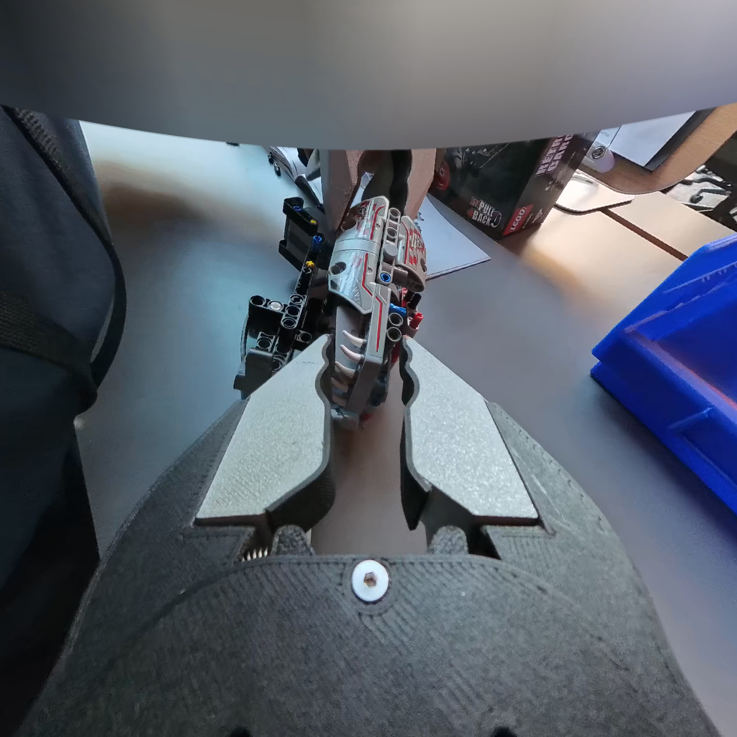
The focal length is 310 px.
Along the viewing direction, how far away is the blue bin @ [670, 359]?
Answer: 18.6 centimeters
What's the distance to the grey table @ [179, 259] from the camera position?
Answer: 24.9 centimeters
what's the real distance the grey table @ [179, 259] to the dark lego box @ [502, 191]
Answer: 30.1 centimeters
